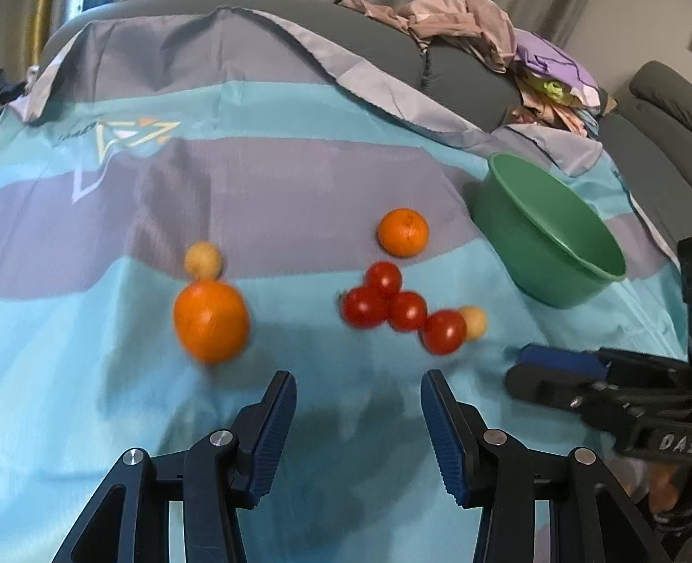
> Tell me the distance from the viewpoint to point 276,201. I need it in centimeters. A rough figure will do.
About 27 centimeters
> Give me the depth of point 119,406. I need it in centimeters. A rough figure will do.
About 11 centimeters
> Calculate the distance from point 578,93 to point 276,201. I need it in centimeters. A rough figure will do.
About 75 centimeters
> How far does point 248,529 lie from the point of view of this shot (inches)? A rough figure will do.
About 4 inches
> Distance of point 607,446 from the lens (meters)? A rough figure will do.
About 0.17 meters
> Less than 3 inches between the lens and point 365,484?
No
